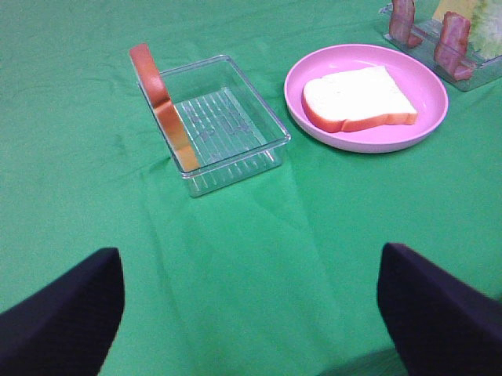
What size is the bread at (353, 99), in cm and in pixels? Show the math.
Actual span: about 13.3 cm
Opposite edges: (303, 106), (402, 93)
Span in pixels = sqrt((402 - 303)^2 + (106 - 93)^2) = 100 px
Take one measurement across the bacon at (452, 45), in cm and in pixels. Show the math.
Actual span: about 4.7 cm
Opposite edges: (435, 47), (467, 45)
Span in pixels = sqrt((467 - 435)^2 + (47 - 45)^2) = 32 px
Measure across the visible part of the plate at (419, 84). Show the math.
Actual span: about 20.6 cm
Opposite edges: (285, 98), (447, 98)
Span in pixels = 447 - 285 = 162 px
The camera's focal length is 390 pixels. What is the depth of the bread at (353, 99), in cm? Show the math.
Distance = focal length * actual span / span in pixels = 390 * 13.3 / 100 = 51.9 cm
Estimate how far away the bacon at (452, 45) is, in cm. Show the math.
Distance = focal length * actual span / span in pixels = 390 * 4.7 / 32 = 57.3 cm
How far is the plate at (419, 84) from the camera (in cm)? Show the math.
Distance = focal length * actual span / span in pixels = 390 * 20.6 / 162 = 49.6 cm
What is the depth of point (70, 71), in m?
0.614
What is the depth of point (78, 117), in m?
0.542
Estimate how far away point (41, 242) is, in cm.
41.3
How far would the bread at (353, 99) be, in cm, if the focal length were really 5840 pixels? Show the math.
Distance = focal length * actual span / span in pixels = 5840 * 13.3 / 100 = 776.7 cm
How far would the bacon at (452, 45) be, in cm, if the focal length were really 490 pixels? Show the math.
Distance = focal length * actual span / span in pixels = 490 * 4.7 / 32 = 72.0 cm
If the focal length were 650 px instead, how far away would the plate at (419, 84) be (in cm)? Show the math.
Distance = focal length * actual span / span in pixels = 650 * 20.6 / 162 = 82.7 cm
